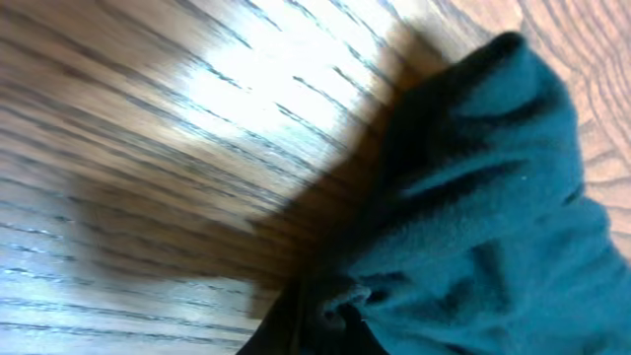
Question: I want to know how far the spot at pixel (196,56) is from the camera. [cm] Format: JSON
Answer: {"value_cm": 6.7}

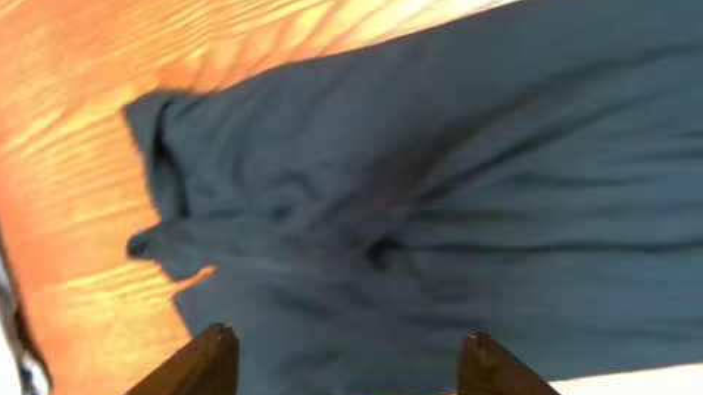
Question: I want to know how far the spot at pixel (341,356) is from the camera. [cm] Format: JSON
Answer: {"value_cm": 31.9}

